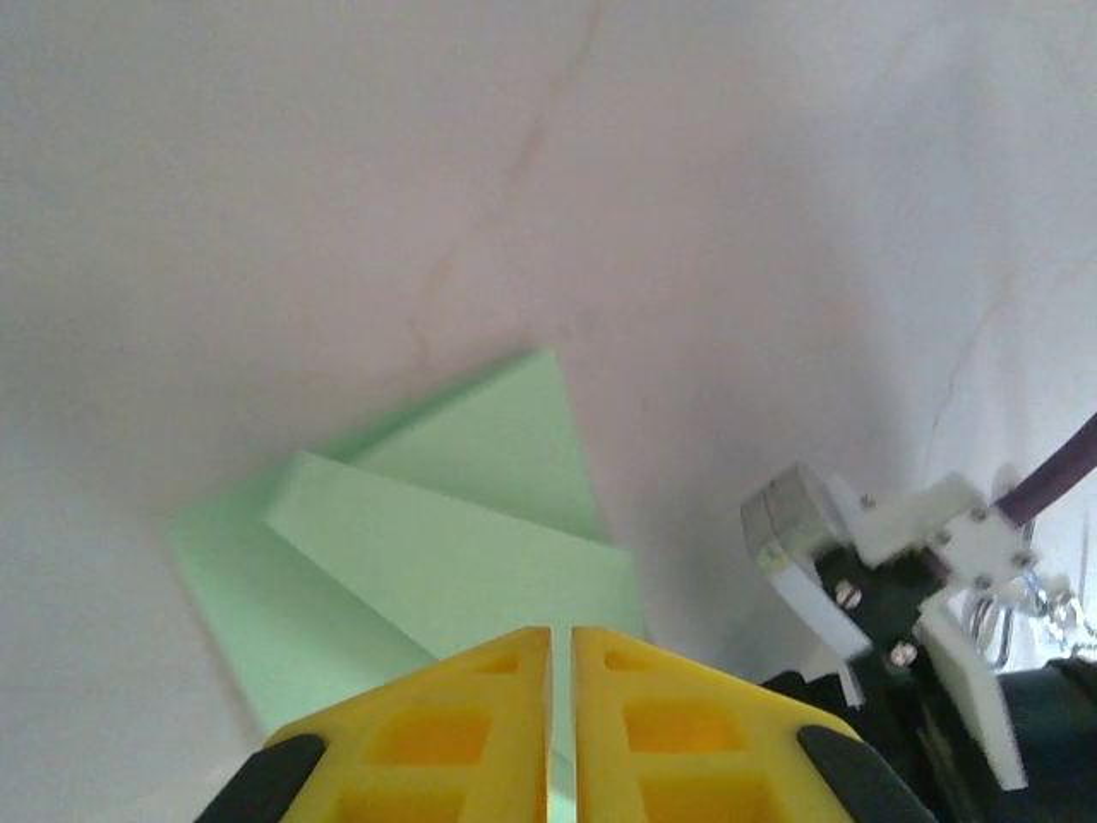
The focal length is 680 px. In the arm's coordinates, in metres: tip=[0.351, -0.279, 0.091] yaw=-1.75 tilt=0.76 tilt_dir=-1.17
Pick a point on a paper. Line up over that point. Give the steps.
Paper: at (446, 549)
Spot straight below the gripper: (351, 551)
Gap right in the image ≈ 0.024 m
Gap up in the image ≈ -0.004 m
Image right, in the arm's axes = (cos(yaw), sin(yaw)) = (cos(-1.75), sin(-1.75)) = (-0.178, -0.984)
Image up, in the arm's axes = (-sin(yaw), cos(yaw)) = (0.984, -0.178)
Move = gap right · image right + gap up · image up = 0.024 · (-0.178, -0.984) + (-0.004) · (0.984, -0.178) = (-0.008, -0.023) m
Target = tip + move = (0.351, -0.279) + (-0.008, -0.023) = (0.343, -0.302) m
Distance to move = √((-0.008)² + (-0.023)²) = 0.024 m
Lined up to begin with (within 0.02 m)? 0.024 ≥ 0.02, so no
